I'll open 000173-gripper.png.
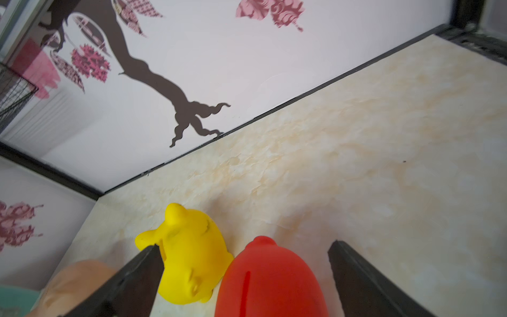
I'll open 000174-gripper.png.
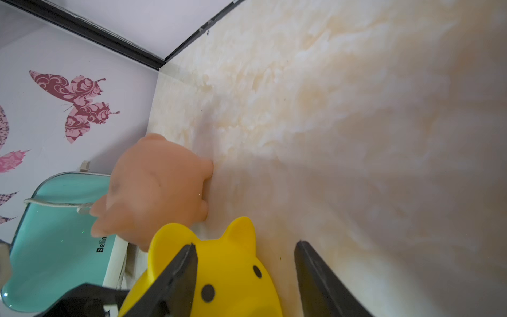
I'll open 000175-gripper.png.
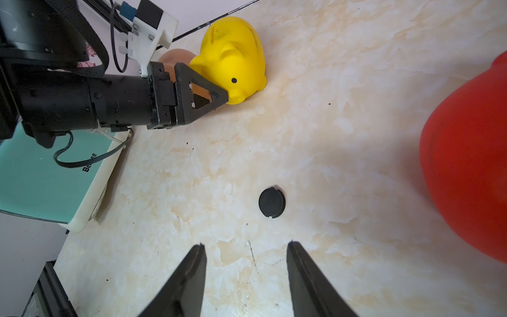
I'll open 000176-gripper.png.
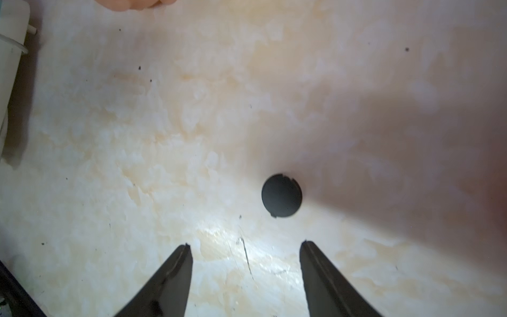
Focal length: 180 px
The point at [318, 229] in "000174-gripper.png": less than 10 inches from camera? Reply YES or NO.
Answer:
YES
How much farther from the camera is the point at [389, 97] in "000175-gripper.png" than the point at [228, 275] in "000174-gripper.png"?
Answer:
4 inches
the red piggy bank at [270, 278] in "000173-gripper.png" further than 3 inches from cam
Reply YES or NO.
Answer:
YES
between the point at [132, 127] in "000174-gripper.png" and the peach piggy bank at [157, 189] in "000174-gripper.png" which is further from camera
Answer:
The point at [132, 127] in "000174-gripper.png"
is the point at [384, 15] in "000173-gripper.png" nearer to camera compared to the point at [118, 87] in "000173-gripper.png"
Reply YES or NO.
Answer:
YES
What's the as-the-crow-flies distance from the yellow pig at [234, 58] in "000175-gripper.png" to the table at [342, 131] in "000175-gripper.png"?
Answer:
Approximately 7 inches
